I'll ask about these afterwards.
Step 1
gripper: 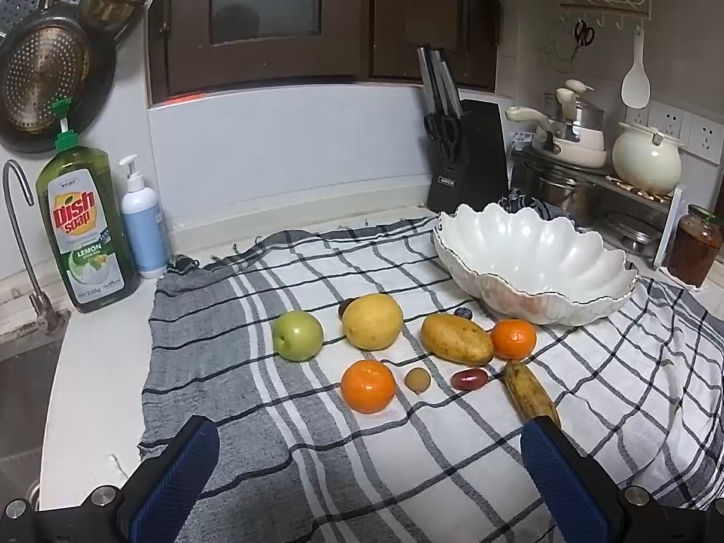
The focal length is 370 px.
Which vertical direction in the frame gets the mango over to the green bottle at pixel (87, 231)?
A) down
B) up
B)
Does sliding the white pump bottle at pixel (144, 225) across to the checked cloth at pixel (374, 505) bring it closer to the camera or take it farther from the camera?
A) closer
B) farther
A)
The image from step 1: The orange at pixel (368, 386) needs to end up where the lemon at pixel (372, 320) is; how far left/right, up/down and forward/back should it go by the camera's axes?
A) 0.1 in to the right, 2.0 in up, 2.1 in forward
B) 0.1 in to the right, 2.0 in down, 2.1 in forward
A)
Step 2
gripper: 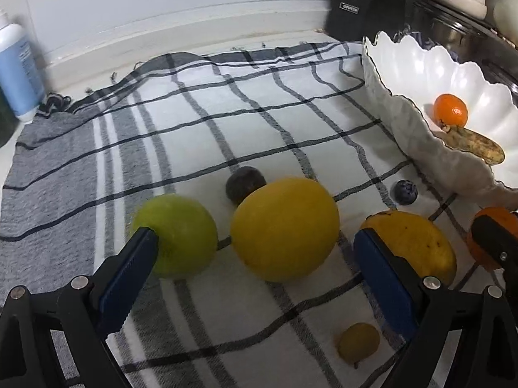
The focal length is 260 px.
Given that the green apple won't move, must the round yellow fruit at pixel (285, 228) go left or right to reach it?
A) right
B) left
B)
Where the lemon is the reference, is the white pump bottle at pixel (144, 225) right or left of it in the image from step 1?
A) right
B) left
B)
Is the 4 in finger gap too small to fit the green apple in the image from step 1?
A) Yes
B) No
B)
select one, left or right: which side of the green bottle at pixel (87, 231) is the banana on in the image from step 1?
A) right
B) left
A)
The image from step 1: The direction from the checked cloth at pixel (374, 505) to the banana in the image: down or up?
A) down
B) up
B)
